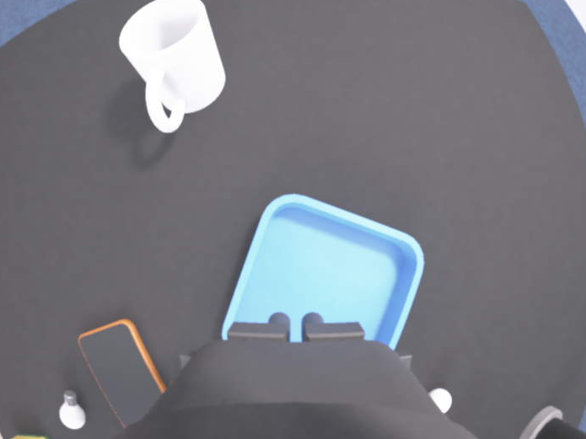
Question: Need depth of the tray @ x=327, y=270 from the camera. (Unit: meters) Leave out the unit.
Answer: 0.214

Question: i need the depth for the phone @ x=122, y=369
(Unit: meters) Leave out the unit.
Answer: 0.192

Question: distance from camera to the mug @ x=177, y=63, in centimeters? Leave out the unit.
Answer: 15.8

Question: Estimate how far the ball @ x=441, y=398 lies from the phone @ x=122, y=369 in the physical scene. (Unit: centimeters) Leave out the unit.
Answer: 29.0

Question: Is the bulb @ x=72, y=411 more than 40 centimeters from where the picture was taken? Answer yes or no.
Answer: no

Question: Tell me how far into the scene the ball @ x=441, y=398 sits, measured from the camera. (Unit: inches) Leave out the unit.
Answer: 7.4

